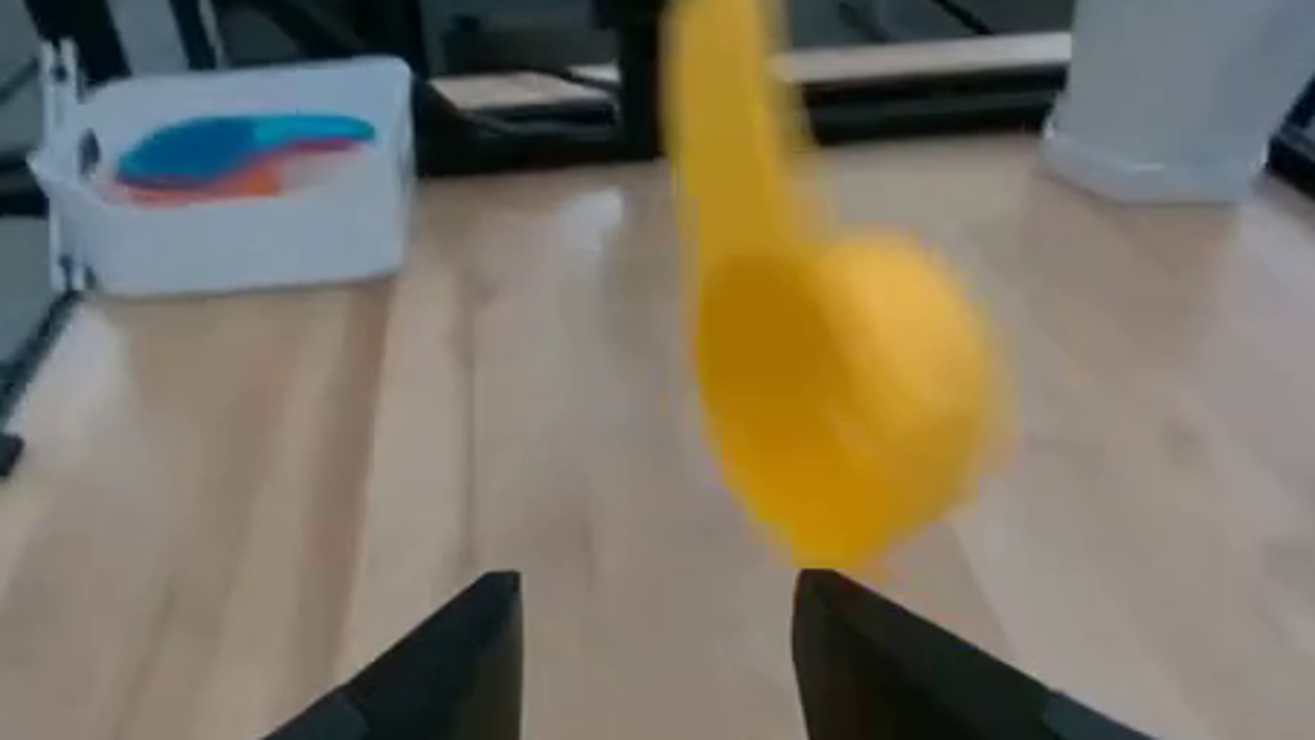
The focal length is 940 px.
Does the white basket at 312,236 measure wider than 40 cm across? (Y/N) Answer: N.
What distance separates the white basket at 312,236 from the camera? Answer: 49.0 cm.
